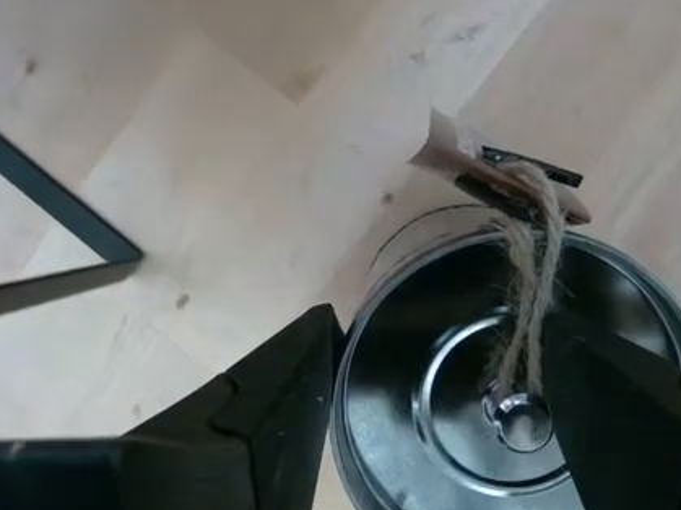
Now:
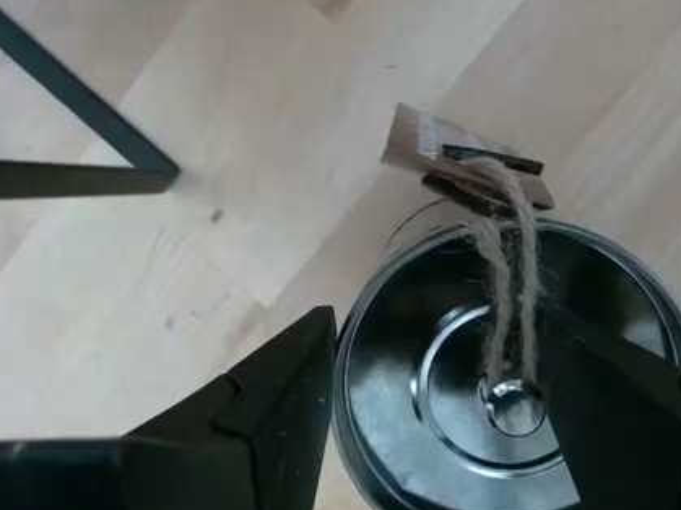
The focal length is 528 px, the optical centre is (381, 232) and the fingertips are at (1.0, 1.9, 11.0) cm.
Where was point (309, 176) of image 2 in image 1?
[277, 256]
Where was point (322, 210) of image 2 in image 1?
[290, 289]
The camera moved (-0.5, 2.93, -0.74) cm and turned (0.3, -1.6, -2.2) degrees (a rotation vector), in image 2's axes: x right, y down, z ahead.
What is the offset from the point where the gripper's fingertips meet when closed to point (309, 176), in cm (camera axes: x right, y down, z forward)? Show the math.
Same point in image 1: (277, 256)
Lens distortion: small
Corrected for the turn = (277, 256) rotated by (-0.3, 1.6, 2.2) degrees = (291, 255)
Disparity in y = 255 - 176 = 79 px
Pixels from centre = 255 - 232 = 23 px
Depth = (focal length · move down - pixels from centre · move ahead) / disparity = (528 · 2.93 - 23 · (-0.74)) / 79 = (1547.04 - (-17.02)) / 79 = 1564.06 / 79 = 19.8 cm
Right of the camera = (x - centre x) · depth / focal length = (309 - 381) · 19.8 / 528 = -2.7 cm
Down from the camera = (y - centre y) · depth / focal length = (176 - 232) · 19.8 / 528 = -2.1 cm
Offset = (right, down, depth) - fingertips = (-2.7, -2.1, 19.8) - (1.0, 1.9, 11.0) = (-3.7, -4.0, 8.8) cm
If I closed now, would that point be between the fingertips? no
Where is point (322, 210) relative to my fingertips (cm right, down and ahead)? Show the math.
Same point in image 1: (290, 289)
Lens distortion: small
Corrected for the turn = (290, 289) rotated by (-0.3, 1.6, 2.2) degrees = (303, 288)
Disparity in y = 288 - 210 = 78 px
Pixels from centre = 288 - 232 = 56 px
Depth = (focal length · move down - pixels from centre · move ahead) / disparity = (528 · 2.93 - 56 · (-0.74)) / 78 = (1547.04 - (-41.44)) / 78 = 1588.48 / 78 = 20.4 cm
Right of the camera = (x - centre x) · depth / focal length = (322 - 381) · 20.4 / 528 = -2.3 cm
Down from the camera = (y - centre y) · depth / focal length = (210 - 232) · 20.4 / 528 = -0.8 cm
Offset = (right, down, depth) - fingertips = (-2.3, -0.8, 20.4) - (1.0, 1.9, 11.0) = (-3.3, -2.7, 9.4) cm
If I closed now, would that point be between the fingertips? no
